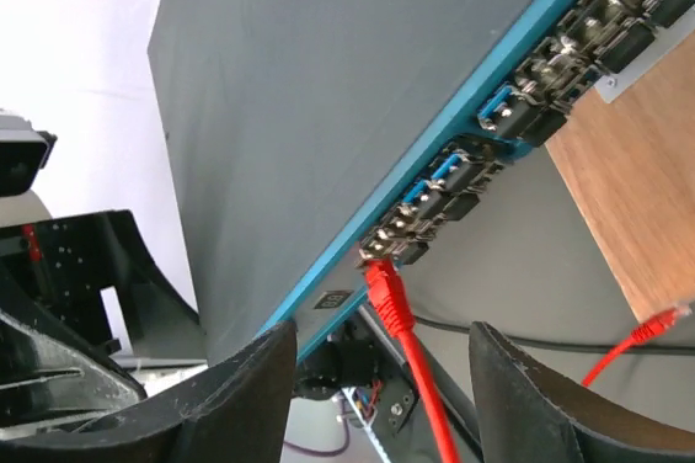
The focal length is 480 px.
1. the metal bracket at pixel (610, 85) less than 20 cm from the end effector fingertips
No
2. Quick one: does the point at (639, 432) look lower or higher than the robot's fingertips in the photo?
Lower
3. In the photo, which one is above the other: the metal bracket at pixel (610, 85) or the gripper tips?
The metal bracket at pixel (610, 85)
